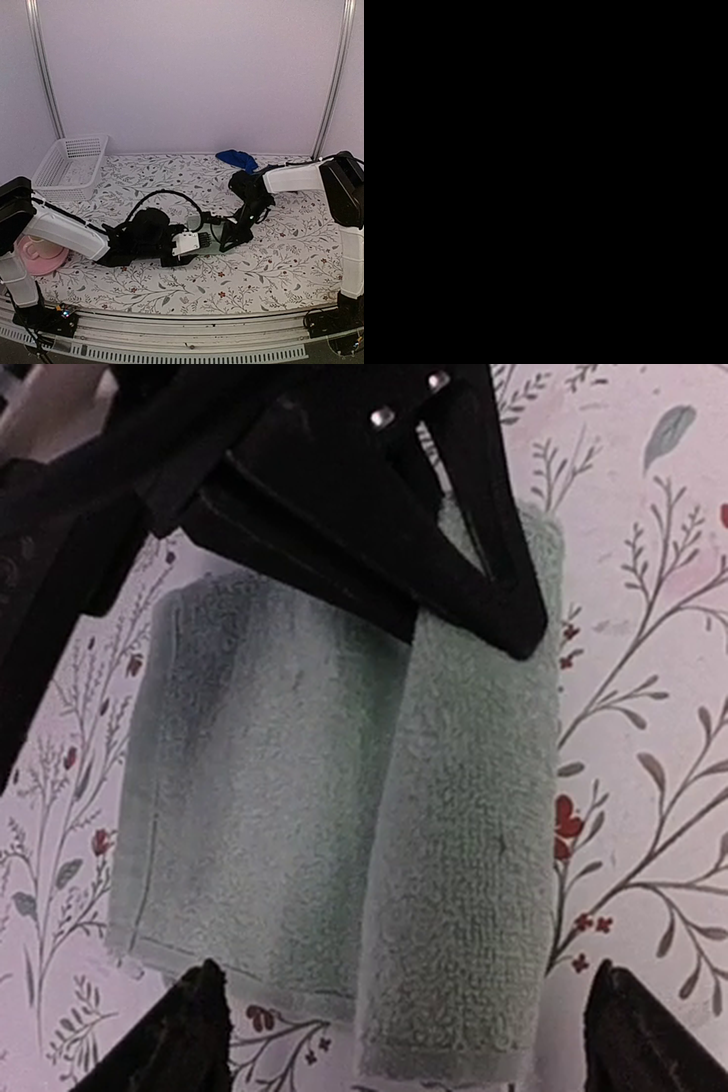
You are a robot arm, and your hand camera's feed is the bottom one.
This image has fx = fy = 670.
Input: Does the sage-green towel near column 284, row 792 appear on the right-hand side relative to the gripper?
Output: No.
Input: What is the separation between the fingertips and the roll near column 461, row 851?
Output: 38 mm.
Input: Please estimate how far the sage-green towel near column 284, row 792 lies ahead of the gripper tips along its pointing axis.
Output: 93 mm.
